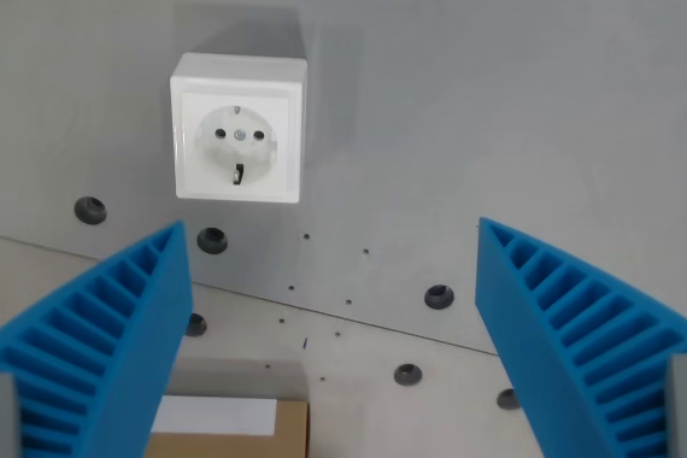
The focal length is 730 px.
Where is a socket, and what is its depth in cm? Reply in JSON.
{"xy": [236, 104], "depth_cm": 33.9}
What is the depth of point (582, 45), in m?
0.37
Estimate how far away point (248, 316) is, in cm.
45.0
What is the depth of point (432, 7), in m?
0.36
